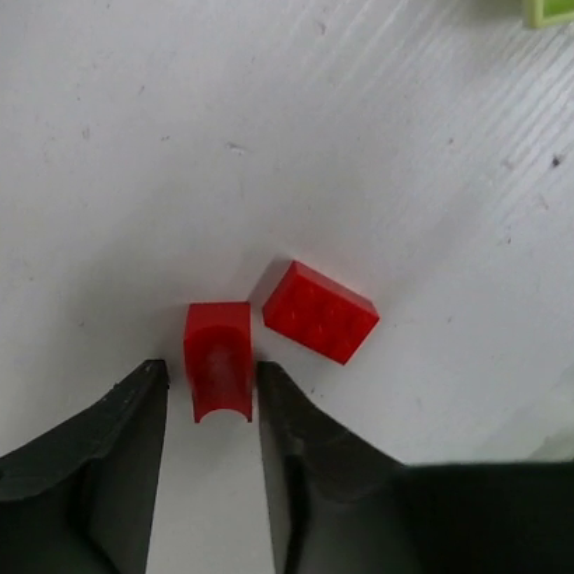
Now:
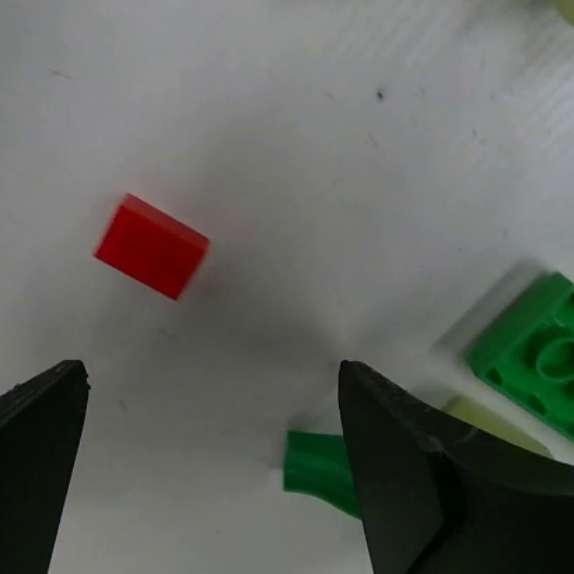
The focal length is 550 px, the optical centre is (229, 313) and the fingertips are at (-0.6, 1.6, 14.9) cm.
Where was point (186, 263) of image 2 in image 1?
[361, 331]
